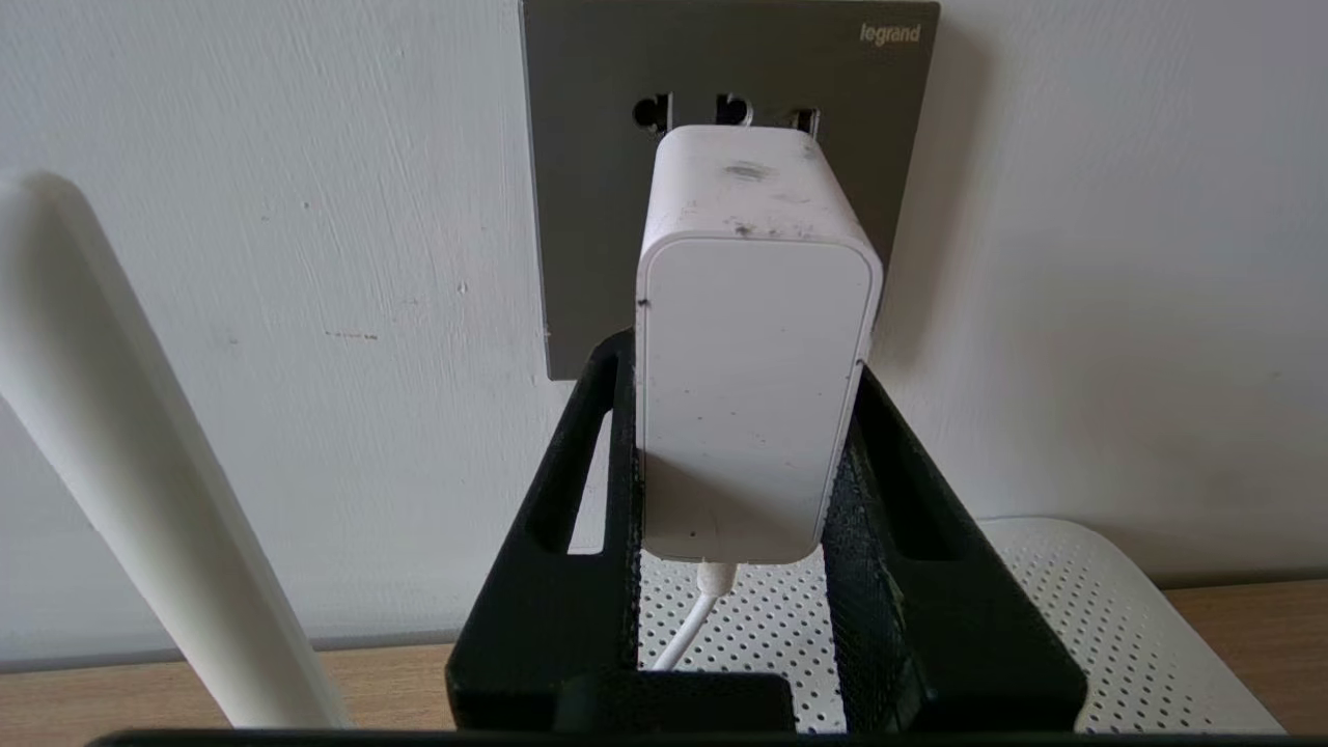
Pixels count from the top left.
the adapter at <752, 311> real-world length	71 mm
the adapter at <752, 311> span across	30 mm
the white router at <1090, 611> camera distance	212 mm
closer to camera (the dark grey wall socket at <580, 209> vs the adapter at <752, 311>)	The adapter
